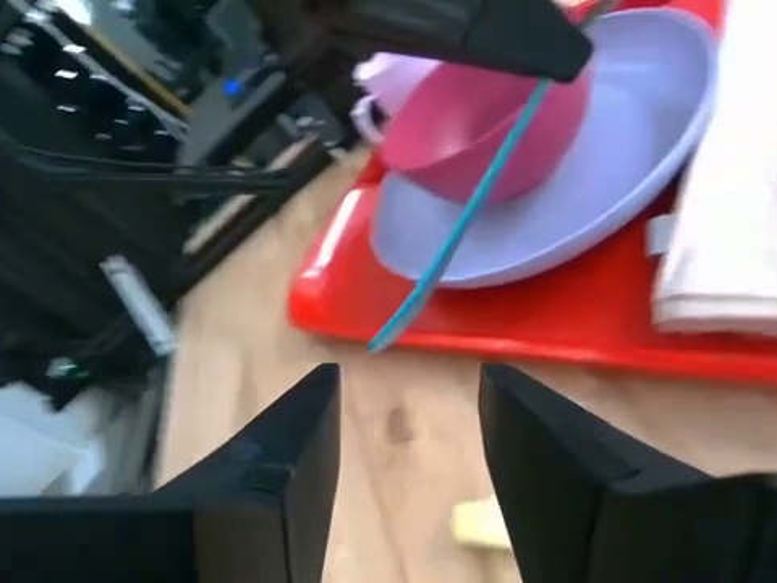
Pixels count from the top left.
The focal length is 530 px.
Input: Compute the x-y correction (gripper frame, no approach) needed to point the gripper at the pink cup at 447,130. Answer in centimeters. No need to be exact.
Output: Right 6 cm, then up 3 cm
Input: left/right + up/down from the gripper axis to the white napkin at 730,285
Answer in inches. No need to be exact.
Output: Right 6 in, then down 1 in
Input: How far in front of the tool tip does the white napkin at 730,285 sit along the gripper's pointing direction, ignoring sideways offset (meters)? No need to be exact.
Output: 0.12 m
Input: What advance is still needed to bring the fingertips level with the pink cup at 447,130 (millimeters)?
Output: 336 mm
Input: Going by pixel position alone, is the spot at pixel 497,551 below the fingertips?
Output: Yes
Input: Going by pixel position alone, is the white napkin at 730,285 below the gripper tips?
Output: No
